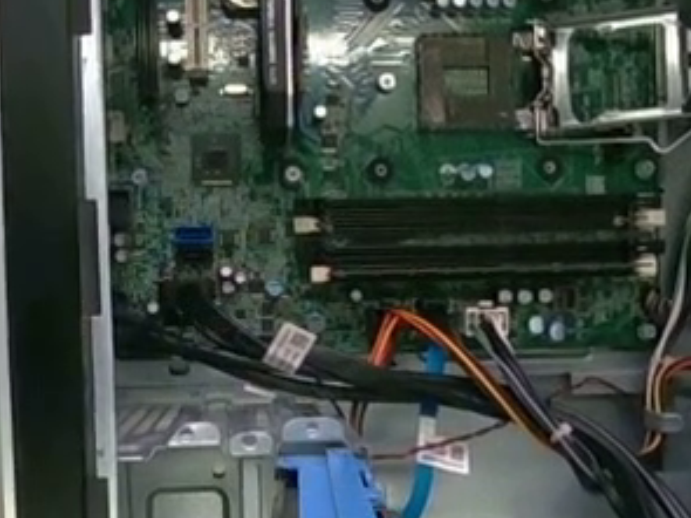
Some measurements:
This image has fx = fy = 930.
Looking at this photo, what's the depth of the spot at pixel (586, 441)? Give it in millimeters. Answer: It's about 362 millimetres away.
The spot at pixel (151, 73) is how far from the camera? Give it in millimeters. Answer: I'd say 400 millimetres.
In this picture, how far from the camera is the spot at pixel (436, 139)? Give it in millimeters. Answer: 417 millimetres, roughly.
Quick one: depth of the spot at pixel (411, 212)? Give it in millimeters. Answer: It's 408 millimetres away.
Tell me how far into the scene the spot at pixel (378, 130) sits, measured from the camera. Give it in millimeters. Answer: Looks like 414 millimetres.
How far away from the viewer does the spot at pixel (673, 176) sit? Give it in millimeters. Answer: 436 millimetres from the camera.
distance camera the spot at pixel (612, 144)
Give it in millimeters. Answer: The depth is 425 millimetres.
